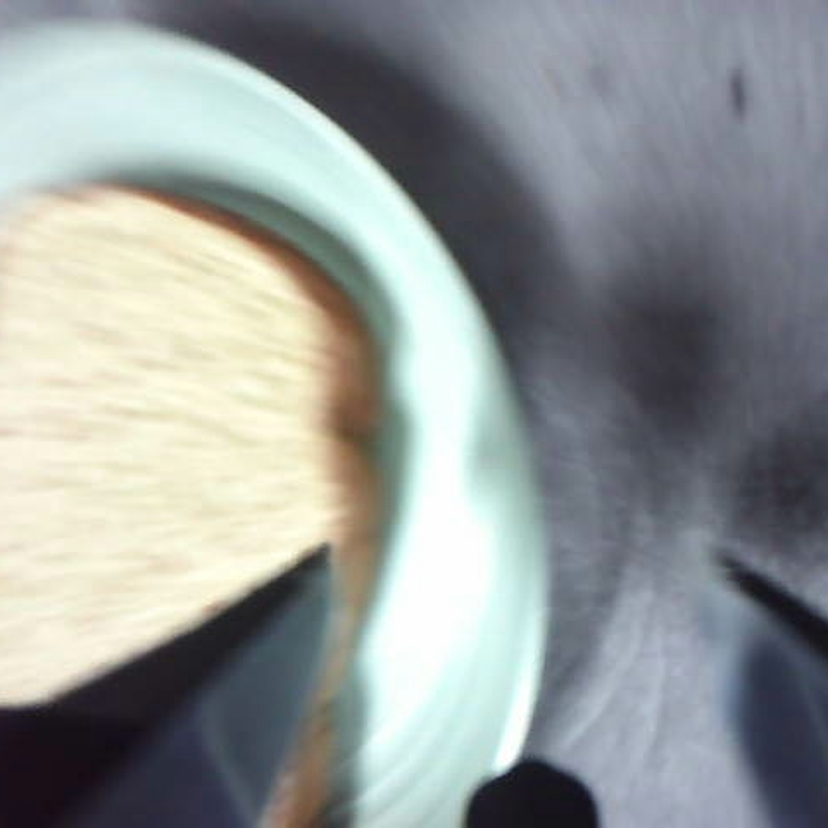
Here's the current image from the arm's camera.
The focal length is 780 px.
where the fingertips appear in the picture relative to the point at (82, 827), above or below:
above
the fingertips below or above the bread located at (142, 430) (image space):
below
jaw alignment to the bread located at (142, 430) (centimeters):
8.2 to the left, 0.7 up
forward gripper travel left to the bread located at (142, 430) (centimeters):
4.3
